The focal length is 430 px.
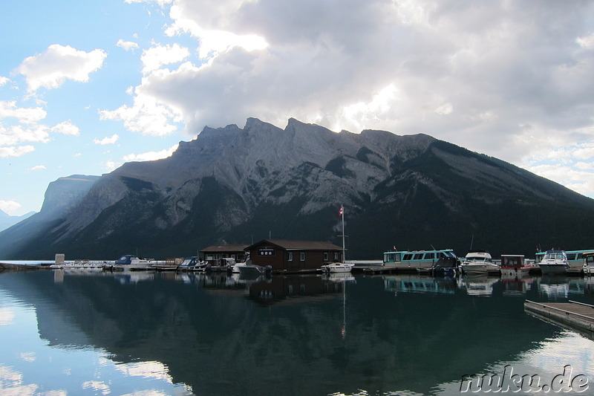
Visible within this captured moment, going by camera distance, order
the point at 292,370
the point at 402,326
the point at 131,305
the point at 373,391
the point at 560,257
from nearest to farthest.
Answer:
the point at 373,391 < the point at 292,370 < the point at 402,326 < the point at 131,305 < the point at 560,257

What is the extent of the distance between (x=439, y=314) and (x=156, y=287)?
124ft

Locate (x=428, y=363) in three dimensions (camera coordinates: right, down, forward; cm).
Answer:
(541, 679, 1755)

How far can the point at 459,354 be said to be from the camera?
750 inches

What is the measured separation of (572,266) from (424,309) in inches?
2470

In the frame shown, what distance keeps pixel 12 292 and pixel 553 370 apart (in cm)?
5622

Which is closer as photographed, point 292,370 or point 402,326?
point 292,370

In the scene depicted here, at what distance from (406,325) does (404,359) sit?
7.97 m

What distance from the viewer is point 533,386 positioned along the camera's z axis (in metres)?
14.9

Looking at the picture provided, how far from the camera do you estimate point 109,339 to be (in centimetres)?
2356

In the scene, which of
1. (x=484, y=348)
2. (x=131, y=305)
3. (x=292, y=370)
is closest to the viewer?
(x=292, y=370)

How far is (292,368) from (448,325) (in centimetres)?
1268

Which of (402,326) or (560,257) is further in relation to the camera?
(560,257)

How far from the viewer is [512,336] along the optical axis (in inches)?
884

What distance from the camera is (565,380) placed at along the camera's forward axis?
1553 cm

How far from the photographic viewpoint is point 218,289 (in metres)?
51.2

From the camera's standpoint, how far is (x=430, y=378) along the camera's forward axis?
15.6 m

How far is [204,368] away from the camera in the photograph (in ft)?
57.1

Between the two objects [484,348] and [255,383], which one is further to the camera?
[484,348]

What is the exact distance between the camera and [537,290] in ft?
152

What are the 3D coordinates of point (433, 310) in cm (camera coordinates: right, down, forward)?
(1023, 837, 3194)

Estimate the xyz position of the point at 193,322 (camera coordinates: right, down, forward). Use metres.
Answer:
(-6.73, 8.11, 27.80)

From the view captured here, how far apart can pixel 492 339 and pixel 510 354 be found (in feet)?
9.76
